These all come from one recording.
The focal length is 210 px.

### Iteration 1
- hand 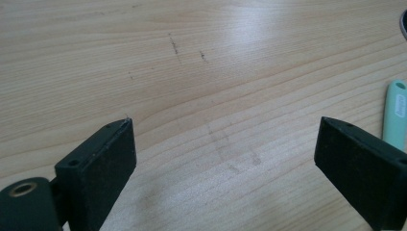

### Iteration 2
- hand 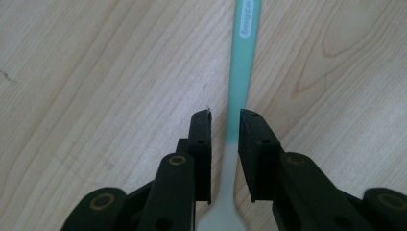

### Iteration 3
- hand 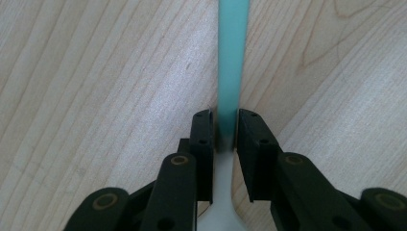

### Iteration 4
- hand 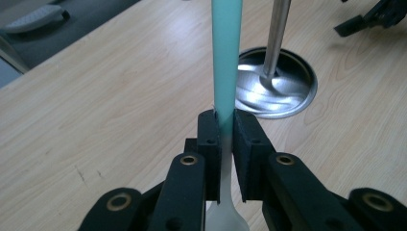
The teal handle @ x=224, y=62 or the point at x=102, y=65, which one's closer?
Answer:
the teal handle @ x=224, y=62
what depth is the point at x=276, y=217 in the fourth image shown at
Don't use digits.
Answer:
sixty-eight millimetres
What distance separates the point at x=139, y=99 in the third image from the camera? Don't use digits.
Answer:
one hundred twelve millimetres
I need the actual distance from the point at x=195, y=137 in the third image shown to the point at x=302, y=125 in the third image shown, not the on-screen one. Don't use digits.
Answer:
sixty-four millimetres
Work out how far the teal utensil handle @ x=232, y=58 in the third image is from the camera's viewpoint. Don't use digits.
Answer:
eighty-nine millimetres
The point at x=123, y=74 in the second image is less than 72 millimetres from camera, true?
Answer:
nope
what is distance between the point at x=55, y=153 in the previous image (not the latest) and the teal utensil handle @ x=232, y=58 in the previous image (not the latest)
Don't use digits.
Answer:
one hundred twelve millimetres
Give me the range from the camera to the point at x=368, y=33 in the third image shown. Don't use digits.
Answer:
one hundred millimetres
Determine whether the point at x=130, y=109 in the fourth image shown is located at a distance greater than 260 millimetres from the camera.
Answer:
yep
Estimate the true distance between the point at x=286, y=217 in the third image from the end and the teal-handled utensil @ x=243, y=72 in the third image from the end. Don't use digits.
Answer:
eighty-eight millimetres
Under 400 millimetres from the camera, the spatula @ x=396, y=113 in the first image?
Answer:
yep
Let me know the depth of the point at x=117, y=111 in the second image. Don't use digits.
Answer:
one hundred forty-three millimetres
